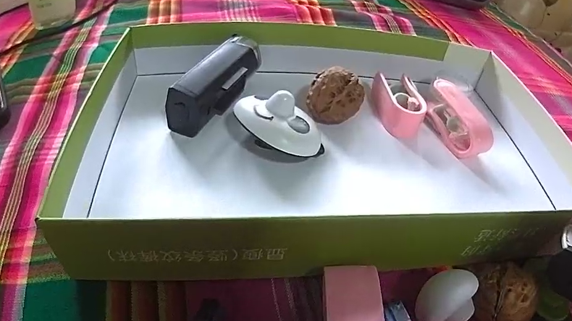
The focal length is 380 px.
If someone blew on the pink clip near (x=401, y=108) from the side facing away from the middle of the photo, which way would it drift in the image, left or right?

left

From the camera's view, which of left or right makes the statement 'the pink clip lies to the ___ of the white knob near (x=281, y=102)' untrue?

left

